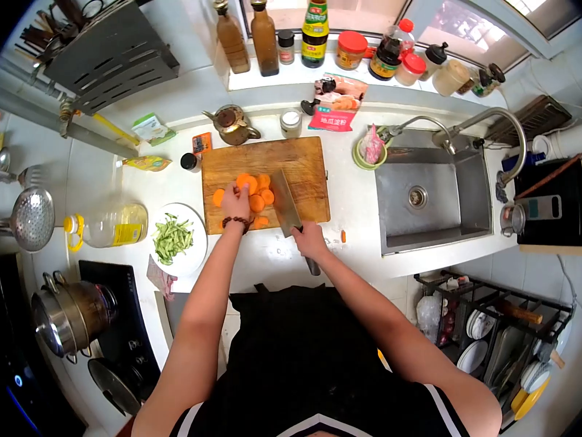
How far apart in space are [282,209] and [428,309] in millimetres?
1207

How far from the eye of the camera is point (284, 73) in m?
0.54

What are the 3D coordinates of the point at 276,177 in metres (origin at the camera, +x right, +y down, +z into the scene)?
(-0.041, -0.115, 0.628)

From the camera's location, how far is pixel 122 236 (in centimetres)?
55.0

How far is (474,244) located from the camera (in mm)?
659

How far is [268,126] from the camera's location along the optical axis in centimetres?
70.3

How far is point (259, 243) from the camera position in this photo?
2.321 feet

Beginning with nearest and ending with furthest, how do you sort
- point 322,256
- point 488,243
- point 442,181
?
point 322,256 < point 488,243 < point 442,181

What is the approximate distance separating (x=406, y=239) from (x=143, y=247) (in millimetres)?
1142

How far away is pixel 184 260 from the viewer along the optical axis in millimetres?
689

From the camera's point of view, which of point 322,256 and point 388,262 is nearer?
point 322,256

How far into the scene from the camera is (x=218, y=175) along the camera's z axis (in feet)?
2.22

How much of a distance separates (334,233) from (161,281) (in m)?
0.62

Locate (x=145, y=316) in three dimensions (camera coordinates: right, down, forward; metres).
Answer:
(-0.593, 0.395, 0.702)

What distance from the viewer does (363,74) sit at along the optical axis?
1.777ft

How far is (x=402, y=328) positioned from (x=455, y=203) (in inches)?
33.94

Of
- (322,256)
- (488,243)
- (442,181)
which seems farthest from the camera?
(442,181)

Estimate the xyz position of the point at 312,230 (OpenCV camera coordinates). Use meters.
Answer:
(0.052, 0.030, 0.558)

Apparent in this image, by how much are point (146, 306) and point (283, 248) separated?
1.985 feet

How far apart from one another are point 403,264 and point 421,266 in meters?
0.09

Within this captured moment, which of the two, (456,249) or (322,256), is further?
(456,249)

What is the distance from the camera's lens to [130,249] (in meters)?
0.69
